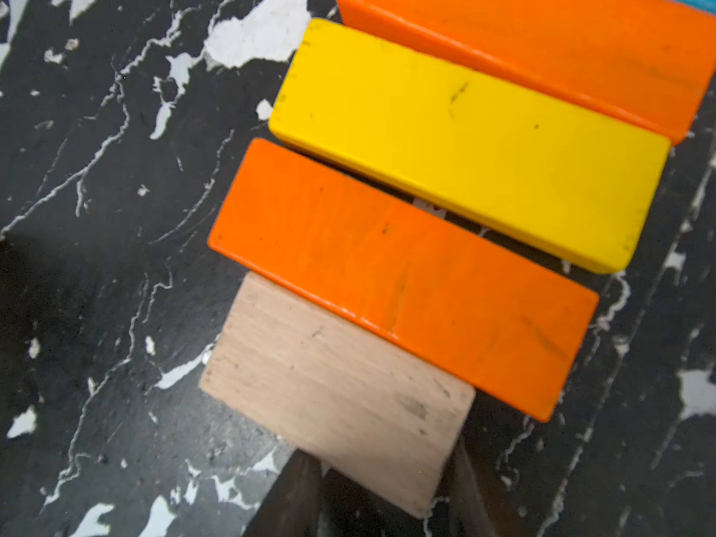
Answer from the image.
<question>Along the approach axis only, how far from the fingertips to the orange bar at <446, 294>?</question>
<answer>0.5 inches</answer>
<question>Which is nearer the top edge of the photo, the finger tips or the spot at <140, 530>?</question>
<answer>the finger tips</answer>
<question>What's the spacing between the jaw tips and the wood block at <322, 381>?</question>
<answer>1.0 inches</answer>
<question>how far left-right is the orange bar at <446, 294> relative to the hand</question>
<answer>0.5 inches right</answer>
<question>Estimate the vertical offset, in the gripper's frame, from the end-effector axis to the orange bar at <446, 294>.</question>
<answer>1.5 inches up</answer>
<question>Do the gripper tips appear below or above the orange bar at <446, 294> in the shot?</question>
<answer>below</answer>
